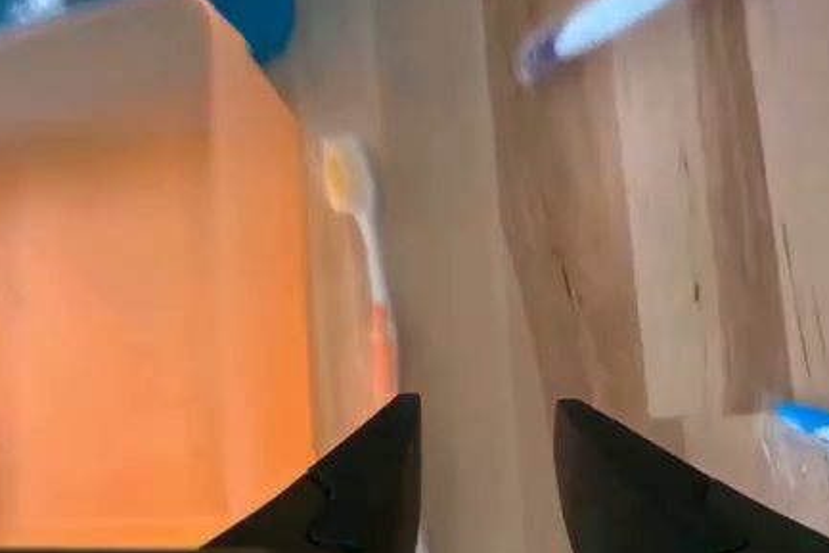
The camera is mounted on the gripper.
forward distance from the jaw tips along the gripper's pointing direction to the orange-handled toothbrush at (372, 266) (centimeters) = 13.8
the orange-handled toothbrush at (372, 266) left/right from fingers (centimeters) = 3.4 left
